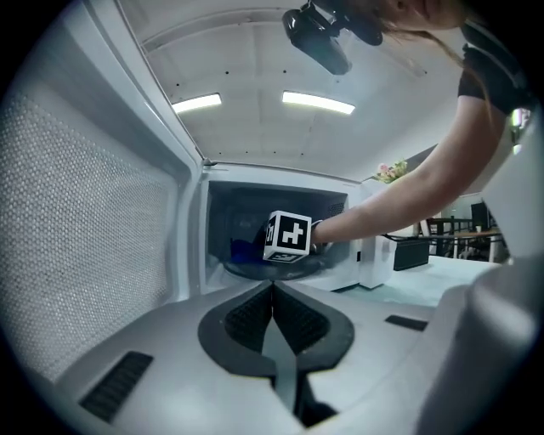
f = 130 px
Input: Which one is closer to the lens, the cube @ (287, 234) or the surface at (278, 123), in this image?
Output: the cube @ (287, 234)
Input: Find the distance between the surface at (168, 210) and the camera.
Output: 11.7 centimeters
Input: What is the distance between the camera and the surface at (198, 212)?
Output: 17.7 centimeters
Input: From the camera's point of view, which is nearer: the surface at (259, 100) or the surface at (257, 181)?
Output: the surface at (257, 181)
